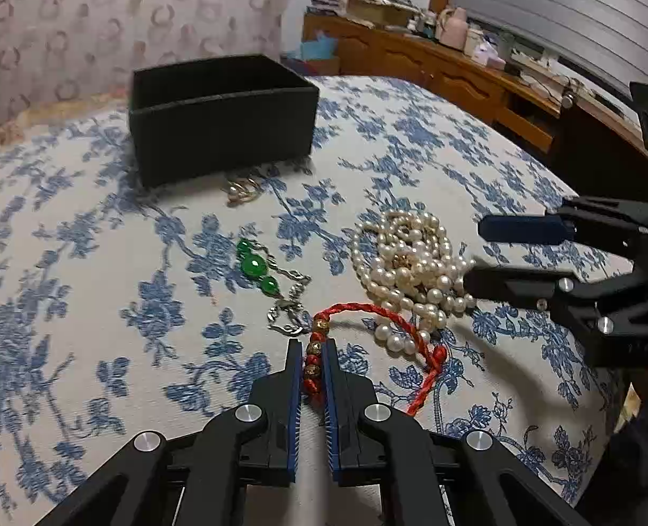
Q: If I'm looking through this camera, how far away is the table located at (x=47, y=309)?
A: 12.3cm
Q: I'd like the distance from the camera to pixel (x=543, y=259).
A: 20.6cm
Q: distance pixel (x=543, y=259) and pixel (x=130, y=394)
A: 26.7cm
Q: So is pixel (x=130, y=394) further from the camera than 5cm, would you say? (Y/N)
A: Y
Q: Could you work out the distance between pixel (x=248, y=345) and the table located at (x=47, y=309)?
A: 11.2cm
